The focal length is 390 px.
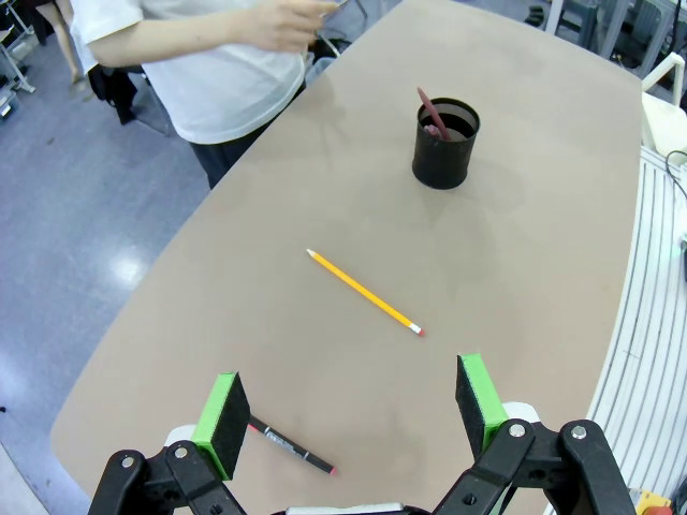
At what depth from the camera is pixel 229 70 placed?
0.60m

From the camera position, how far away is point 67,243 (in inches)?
68.26

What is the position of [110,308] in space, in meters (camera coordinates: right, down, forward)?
(-1.079, 0.192, 1.549)

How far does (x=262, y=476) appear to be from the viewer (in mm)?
391

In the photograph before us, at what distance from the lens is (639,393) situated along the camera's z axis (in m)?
0.50

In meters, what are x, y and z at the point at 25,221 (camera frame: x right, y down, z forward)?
(-2.019, -0.282, 1.845)

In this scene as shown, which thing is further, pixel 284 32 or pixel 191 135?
pixel 191 135

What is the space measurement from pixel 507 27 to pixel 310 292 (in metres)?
0.75

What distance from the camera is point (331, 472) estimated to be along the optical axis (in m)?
0.39

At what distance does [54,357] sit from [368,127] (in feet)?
5.92

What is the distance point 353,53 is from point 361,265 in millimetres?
464

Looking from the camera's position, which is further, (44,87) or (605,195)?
(44,87)

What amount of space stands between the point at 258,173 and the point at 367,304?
269mm

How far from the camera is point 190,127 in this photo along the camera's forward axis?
2.282 ft

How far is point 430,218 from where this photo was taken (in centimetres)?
51.6

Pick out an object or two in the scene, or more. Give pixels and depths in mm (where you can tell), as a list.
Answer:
- yellow-orange pencil [365,291]: 474 mm
- black wire-mesh cylindrical pen holder [442,145]

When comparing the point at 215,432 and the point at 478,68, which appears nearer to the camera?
the point at 215,432

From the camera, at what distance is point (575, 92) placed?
0.61m
